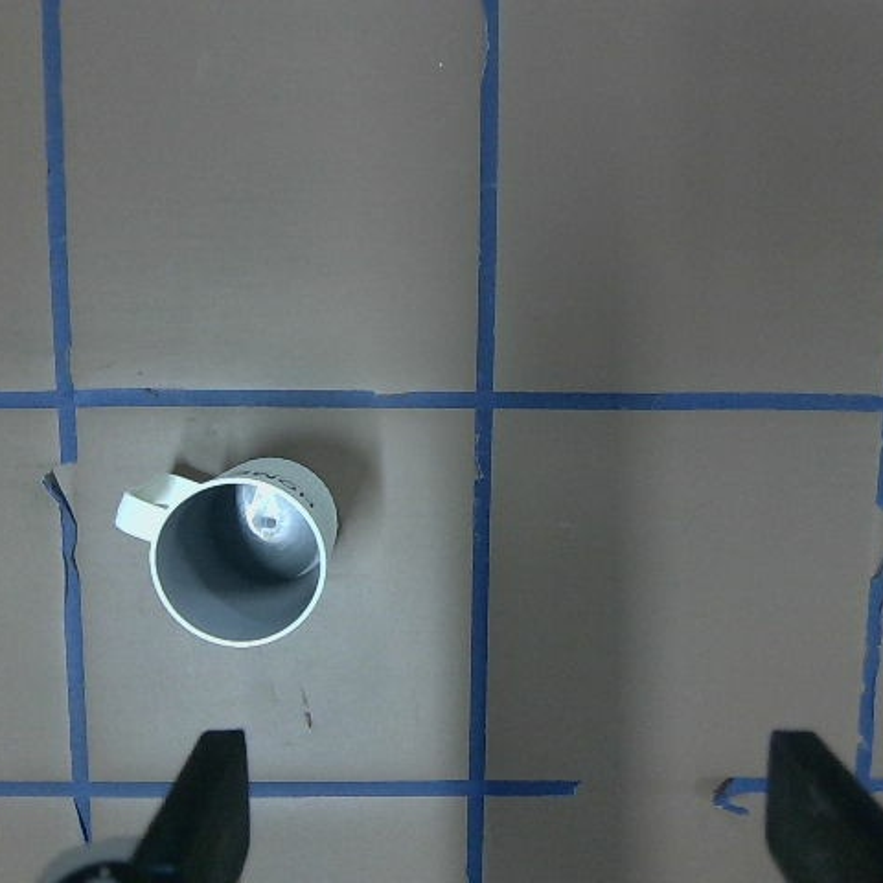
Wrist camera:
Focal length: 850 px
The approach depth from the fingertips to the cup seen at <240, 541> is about 34.2 centimetres.
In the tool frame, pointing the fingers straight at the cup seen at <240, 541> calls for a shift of 12.8 centimetres left and 3.6 centimetres down.
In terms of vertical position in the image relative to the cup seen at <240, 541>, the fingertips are further down.
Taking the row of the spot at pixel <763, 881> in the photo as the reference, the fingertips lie above it.
